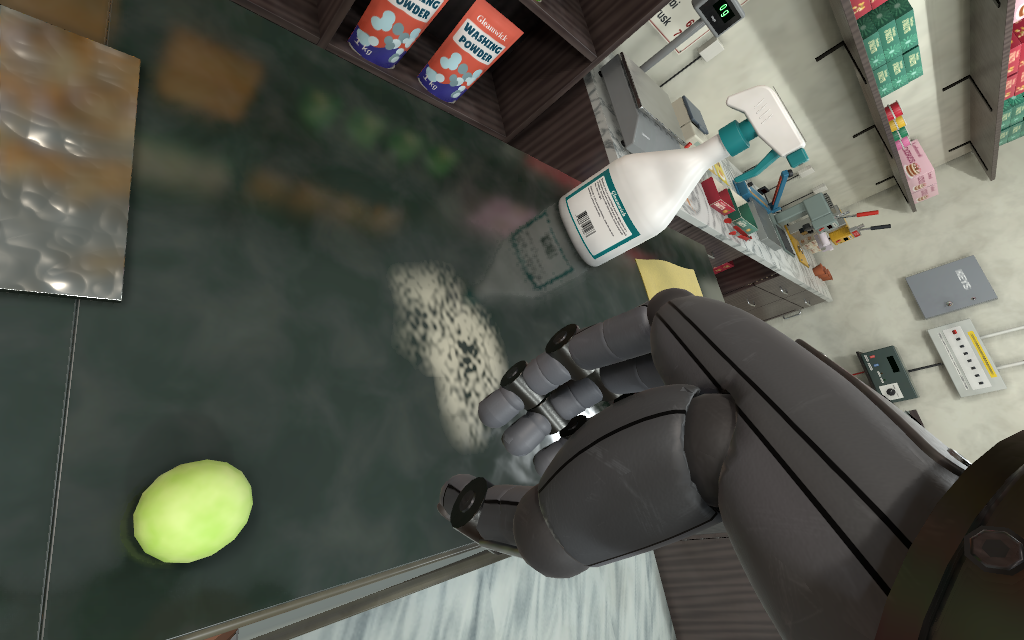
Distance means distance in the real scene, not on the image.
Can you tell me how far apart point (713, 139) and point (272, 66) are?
1.415 ft

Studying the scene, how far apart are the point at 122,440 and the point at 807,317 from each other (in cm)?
424.3

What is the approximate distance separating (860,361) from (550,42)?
3.09m

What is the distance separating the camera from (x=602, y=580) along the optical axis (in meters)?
1.96

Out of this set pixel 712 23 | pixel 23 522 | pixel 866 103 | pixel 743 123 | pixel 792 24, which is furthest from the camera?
pixel 866 103

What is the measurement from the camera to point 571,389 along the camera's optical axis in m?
0.16

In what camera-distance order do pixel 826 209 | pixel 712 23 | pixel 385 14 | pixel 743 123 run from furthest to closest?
pixel 826 209, pixel 712 23, pixel 385 14, pixel 743 123

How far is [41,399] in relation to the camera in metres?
0.22

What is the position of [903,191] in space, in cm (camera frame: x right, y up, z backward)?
(257.4, 84.5, -307.4)

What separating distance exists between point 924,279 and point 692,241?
126.01 inches

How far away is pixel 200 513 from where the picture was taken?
0.21 meters

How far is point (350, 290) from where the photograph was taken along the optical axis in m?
0.35

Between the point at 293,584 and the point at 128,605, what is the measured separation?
7.3 cm

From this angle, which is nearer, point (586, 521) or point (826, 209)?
point (586, 521)

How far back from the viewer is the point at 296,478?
0.28 m

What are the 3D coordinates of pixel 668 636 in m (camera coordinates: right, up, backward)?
(0.712, -1.440, -2.127)

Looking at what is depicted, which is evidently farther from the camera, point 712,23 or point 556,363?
point 712,23

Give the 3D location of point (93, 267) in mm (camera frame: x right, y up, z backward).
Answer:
(-219, 27, -245)

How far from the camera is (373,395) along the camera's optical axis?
1.102 ft

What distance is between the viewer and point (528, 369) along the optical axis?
15.2cm

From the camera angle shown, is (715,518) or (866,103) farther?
(866,103)

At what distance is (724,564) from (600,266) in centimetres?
197.6

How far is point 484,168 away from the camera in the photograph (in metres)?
0.54
